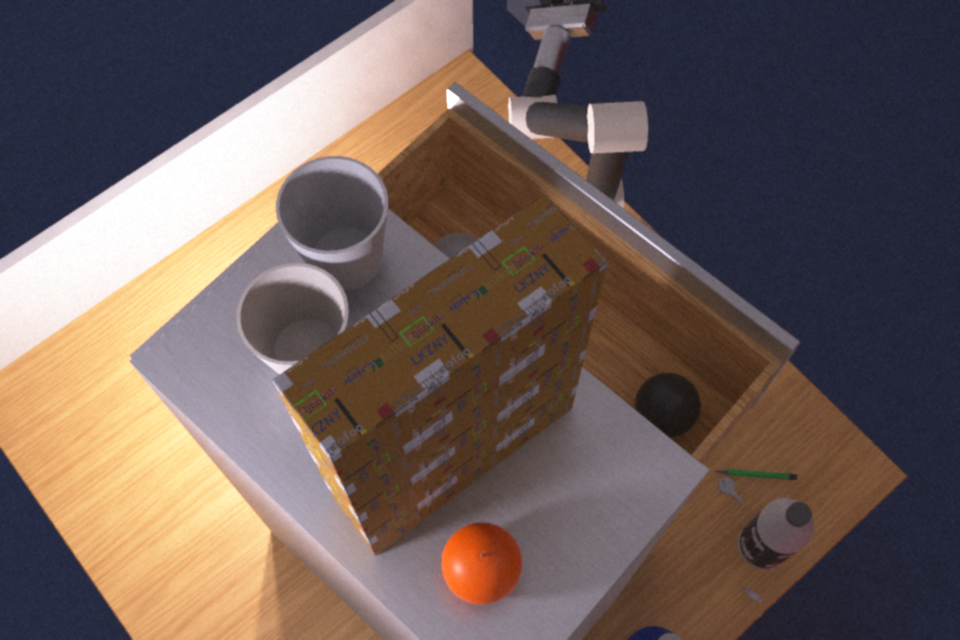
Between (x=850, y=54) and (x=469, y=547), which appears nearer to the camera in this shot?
(x=469, y=547)

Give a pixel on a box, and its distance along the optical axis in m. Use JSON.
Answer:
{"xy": [449, 373], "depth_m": 0.618}

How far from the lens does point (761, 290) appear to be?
2.474 m

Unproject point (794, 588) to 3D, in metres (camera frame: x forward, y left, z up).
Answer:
(2.204, -0.650, -0.555)

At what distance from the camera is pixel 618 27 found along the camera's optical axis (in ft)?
9.108

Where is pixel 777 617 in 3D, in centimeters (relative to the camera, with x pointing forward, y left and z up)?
(218.0, -60.8, -60.8)

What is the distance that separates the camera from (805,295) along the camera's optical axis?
8.101ft

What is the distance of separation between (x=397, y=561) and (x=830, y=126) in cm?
214.2

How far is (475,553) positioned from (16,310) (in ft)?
3.386

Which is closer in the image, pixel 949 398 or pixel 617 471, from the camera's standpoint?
pixel 617 471

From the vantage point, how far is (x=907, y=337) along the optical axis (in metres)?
2.427

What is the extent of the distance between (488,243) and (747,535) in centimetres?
95.9

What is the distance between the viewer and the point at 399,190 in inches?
42.64

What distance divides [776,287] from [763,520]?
117.6 centimetres

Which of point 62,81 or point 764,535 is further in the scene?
point 62,81

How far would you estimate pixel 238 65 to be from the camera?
2730mm

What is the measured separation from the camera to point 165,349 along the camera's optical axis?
0.923 metres

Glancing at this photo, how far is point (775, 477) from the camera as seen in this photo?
5.117 ft
